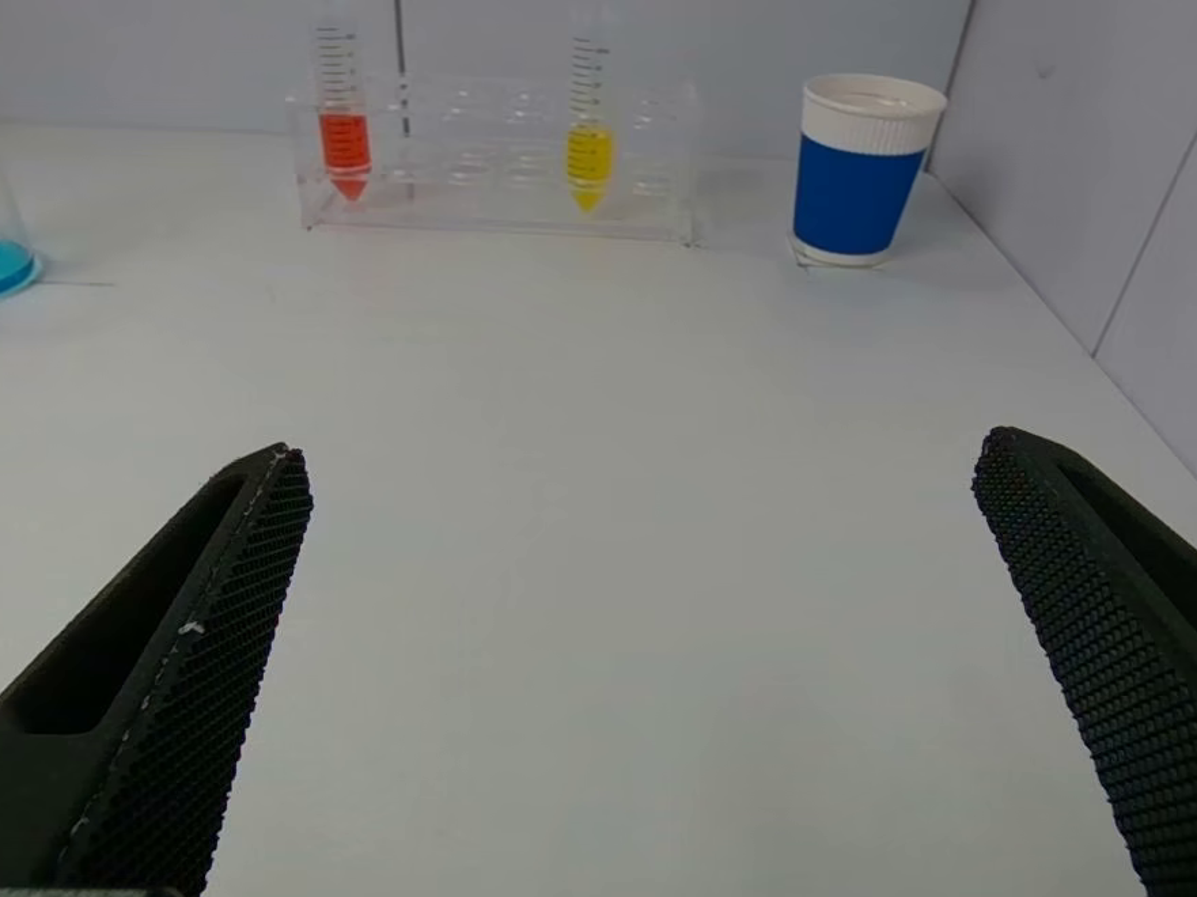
(1) To tow the cup toward the nearer side edge of the picture, do you pull it right?
Solution: yes
(2) If the arms must not cross, with one working from the image's left and the other from its right, which object goes to the left arm, the cup or the test tube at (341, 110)?
Solution: the test tube
(3) Which vertical rule-of-thirds line is the test tube farther from: left or right?
Solution: right
